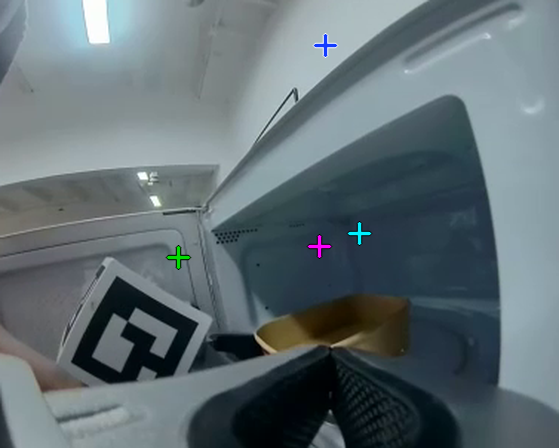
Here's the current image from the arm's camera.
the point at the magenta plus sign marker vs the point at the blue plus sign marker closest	the point at the magenta plus sign marker
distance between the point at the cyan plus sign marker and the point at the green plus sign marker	0.313 m
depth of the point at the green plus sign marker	0.273 m
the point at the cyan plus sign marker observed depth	0.413 m
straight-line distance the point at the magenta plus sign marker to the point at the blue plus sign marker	1.274 m
